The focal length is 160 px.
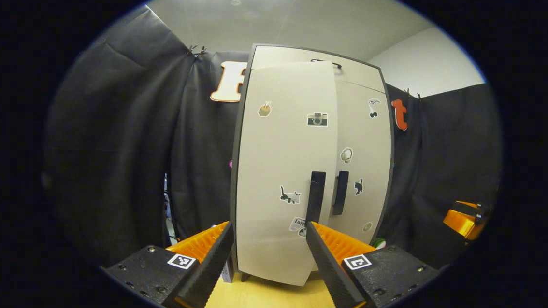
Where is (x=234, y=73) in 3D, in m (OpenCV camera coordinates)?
(-0.214, -0.497, 0.715)

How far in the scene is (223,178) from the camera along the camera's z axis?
754 mm

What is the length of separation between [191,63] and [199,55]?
0.100m

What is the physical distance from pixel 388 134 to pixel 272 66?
451 mm

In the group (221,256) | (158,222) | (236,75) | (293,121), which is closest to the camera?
(221,256)

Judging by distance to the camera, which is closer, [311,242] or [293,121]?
[311,242]

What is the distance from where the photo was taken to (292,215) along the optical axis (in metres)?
0.345

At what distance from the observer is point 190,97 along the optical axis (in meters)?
0.701

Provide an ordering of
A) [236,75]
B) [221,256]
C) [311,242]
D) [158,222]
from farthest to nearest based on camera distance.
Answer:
[236,75], [158,222], [311,242], [221,256]

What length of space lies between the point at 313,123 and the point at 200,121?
0.615 metres

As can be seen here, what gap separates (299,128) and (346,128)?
6.21 inches

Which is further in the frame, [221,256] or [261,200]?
[261,200]

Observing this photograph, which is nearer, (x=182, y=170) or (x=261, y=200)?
(x=261, y=200)

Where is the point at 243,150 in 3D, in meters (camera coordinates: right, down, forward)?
(-0.079, -0.011, 0.392)

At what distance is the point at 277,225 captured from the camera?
1.163 ft

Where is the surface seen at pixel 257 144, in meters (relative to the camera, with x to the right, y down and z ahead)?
(-0.041, -0.028, 0.382)

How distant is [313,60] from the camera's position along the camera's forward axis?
16.25 inches

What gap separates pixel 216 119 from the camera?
72.8 cm

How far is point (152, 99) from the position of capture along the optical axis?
1.505 ft

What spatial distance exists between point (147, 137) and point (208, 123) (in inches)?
12.68

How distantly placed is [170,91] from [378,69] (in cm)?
91.9

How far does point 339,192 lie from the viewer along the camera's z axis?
1.227 feet

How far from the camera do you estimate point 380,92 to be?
0.405m
